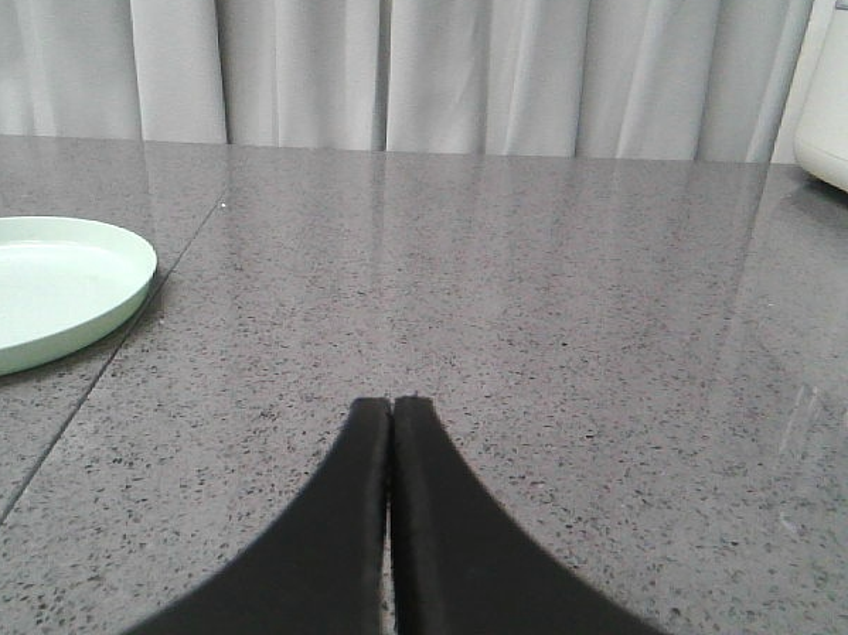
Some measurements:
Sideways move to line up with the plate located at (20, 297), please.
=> left 0.206 m
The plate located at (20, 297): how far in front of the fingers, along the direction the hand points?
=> 0.266 m
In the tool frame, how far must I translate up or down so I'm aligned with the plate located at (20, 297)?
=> down 0.090 m
